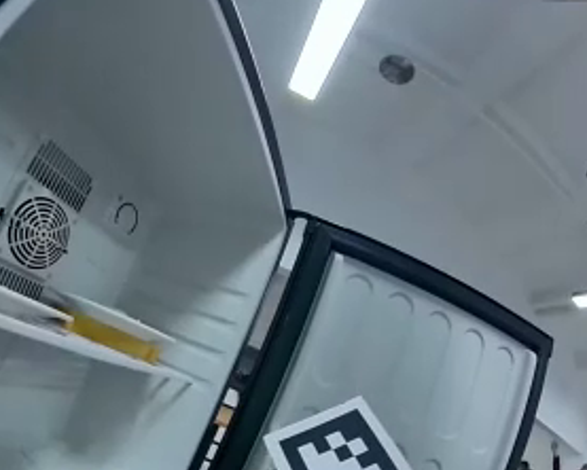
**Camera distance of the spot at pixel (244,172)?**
36 centimeters

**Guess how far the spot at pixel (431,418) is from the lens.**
38 centimeters

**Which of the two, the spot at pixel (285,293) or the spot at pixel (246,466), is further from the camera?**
the spot at pixel (285,293)

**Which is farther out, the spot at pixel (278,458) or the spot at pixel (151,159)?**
the spot at pixel (151,159)

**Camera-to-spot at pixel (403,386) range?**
39 centimeters

